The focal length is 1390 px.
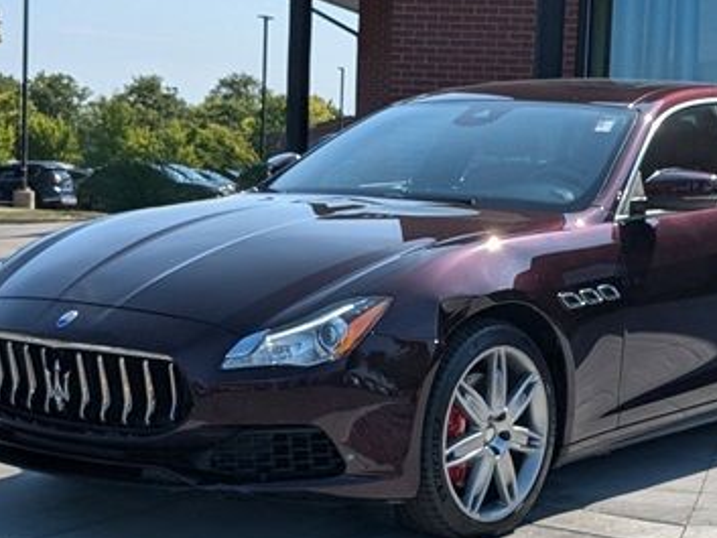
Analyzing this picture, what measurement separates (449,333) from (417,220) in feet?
2.19

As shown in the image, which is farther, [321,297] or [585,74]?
[585,74]

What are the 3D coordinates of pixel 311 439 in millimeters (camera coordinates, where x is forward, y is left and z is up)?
(4306, 145, -530)

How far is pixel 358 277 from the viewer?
4471mm

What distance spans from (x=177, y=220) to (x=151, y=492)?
108cm

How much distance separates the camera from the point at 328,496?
4.31 meters

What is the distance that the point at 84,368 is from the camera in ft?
14.8

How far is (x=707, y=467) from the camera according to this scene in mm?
5844

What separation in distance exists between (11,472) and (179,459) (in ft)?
5.82

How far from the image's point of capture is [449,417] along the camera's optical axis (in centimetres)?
456

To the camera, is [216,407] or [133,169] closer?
[216,407]

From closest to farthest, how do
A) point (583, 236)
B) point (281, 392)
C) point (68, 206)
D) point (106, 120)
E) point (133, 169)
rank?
point (281, 392), point (583, 236), point (133, 169), point (68, 206), point (106, 120)

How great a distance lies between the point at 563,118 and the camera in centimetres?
573

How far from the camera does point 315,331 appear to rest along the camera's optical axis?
433cm

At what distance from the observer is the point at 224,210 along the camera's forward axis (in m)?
5.45

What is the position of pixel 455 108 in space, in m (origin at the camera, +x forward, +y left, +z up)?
(6.15, -0.43, 0.71)

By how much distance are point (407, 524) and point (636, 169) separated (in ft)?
5.64

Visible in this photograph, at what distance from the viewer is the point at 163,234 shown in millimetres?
5121

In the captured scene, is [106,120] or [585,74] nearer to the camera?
[585,74]

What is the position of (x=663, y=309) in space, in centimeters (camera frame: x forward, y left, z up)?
(524, -116, -15)

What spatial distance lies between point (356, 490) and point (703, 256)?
1.94m

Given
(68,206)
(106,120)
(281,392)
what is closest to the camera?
(281,392)

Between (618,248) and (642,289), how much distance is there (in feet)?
0.62
